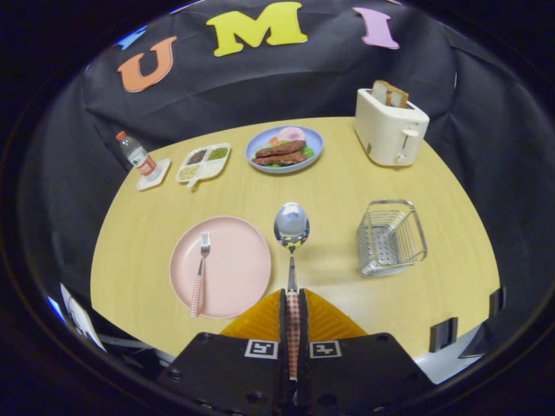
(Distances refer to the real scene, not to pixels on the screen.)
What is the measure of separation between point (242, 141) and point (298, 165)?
0.861ft

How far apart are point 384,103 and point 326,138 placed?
0.214 m

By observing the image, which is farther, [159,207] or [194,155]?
[194,155]

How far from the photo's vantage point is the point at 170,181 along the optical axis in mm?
499

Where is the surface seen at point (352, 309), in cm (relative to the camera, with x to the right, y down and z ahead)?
(10.9, 18.0, 22.6)

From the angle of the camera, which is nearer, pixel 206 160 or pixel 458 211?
pixel 458 211

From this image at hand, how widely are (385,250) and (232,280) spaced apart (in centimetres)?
26.7

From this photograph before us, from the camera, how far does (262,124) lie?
610 millimetres

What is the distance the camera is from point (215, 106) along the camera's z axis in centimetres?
60.6

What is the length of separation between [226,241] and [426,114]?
0.989 metres

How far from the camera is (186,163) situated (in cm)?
51.3

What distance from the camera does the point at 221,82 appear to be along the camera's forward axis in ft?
1.709

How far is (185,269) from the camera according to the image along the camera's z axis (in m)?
0.307

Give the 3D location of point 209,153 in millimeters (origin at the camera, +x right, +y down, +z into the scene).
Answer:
(-209, -188, 516)

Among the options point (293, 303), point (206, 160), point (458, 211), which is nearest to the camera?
point (293, 303)

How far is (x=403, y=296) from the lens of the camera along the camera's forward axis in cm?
21.6

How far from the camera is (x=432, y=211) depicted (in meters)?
0.300

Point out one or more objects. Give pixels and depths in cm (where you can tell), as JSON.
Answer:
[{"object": "small white coaster", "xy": [158, 176], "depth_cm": 50.7}, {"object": "spoon", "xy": [291, 231]}, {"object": "table", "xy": [329, 190], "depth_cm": 38.0}, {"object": "clear bottle", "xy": [135, 155]}]
